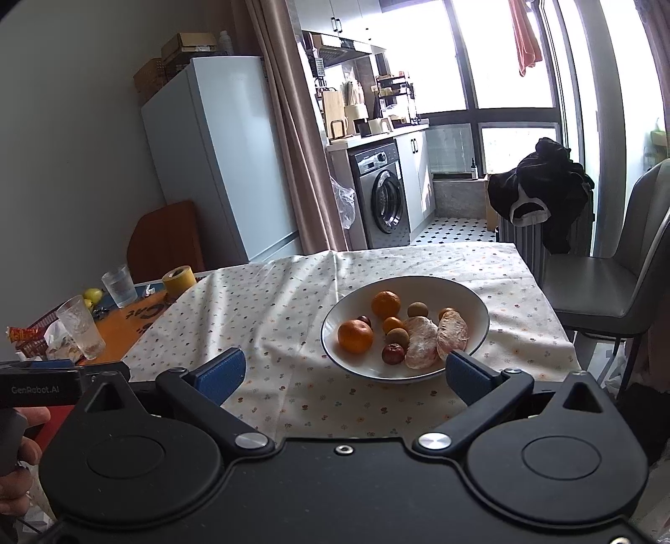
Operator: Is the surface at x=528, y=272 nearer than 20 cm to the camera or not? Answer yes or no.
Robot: no
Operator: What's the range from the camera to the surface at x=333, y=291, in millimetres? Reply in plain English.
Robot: From the viewpoint of this photo, the surface at x=333, y=291 is 543 mm away.
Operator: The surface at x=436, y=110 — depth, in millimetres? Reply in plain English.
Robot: The surface at x=436, y=110 is at a depth of 2516 mm.
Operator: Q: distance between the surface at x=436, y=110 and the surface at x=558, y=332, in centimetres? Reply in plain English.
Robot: Straight-line distance, the surface at x=436, y=110 to the surface at x=558, y=332: 278.3 cm.
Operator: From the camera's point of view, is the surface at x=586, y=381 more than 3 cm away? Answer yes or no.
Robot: yes
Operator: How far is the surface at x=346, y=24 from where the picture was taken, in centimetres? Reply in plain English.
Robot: Measured from the camera, the surface at x=346, y=24 is 171.8 cm away.
